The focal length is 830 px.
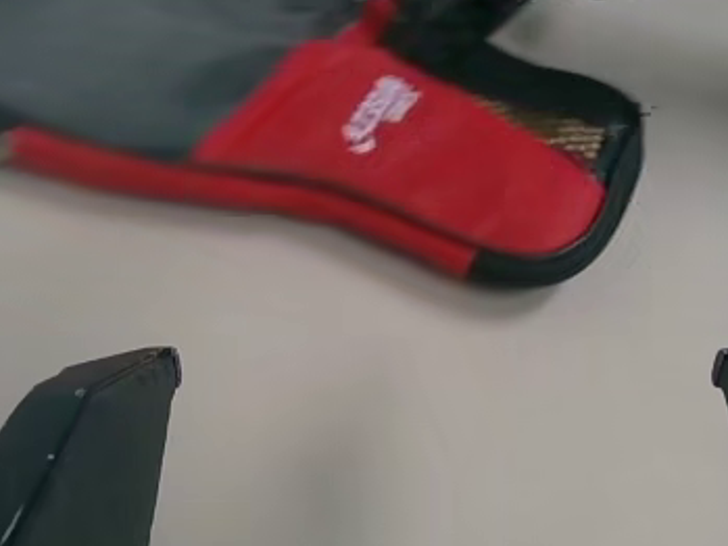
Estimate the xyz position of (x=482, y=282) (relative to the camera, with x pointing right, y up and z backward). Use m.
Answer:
(0.037, -0.003, -0.255)

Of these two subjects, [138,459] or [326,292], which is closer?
[138,459]

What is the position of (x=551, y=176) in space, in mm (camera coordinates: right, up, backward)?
(61, 31, -266)

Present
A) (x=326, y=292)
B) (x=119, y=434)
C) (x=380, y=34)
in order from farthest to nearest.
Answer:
1. (x=380, y=34)
2. (x=326, y=292)
3. (x=119, y=434)

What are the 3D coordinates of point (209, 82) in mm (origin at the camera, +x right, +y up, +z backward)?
(-54, 67, -295)

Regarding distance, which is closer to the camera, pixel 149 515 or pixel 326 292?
pixel 149 515

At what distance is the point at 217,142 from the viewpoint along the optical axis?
0.270m

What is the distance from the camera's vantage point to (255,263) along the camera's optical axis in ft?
0.839

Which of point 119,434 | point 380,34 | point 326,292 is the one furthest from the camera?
point 380,34

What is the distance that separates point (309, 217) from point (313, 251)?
0.42 inches

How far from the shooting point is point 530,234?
0.825ft

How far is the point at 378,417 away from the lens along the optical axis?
0.220 m

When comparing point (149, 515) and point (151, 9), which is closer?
point (149, 515)

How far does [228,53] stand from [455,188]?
10.7 centimetres

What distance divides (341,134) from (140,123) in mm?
67

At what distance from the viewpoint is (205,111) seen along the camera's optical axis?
283 millimetres

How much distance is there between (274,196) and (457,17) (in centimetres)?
10.3

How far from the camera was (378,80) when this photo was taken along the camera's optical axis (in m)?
0.288

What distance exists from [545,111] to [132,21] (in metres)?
0.157

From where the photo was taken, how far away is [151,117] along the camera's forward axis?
0.280m

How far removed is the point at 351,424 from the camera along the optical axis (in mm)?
217

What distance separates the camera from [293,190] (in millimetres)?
260

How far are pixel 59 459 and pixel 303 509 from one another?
13.7 centimetres
